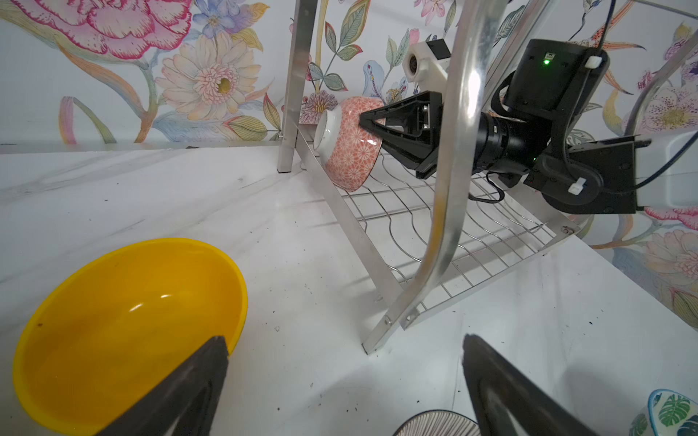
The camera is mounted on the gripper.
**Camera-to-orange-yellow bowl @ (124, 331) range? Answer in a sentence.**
I'd estimate 18 cm.

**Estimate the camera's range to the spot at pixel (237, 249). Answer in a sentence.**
The depth is 27 cm.

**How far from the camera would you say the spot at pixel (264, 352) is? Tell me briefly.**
Around 21 cm.

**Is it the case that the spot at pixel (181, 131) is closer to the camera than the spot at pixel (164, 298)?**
No

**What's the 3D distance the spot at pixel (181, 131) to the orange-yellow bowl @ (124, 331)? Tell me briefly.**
30 cm or so.

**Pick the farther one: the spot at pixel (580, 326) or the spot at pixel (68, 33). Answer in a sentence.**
That would be the spot at pixel (580, 326).

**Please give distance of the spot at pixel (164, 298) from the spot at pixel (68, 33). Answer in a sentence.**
The distance is about 30 cm.

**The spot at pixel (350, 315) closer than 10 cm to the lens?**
No

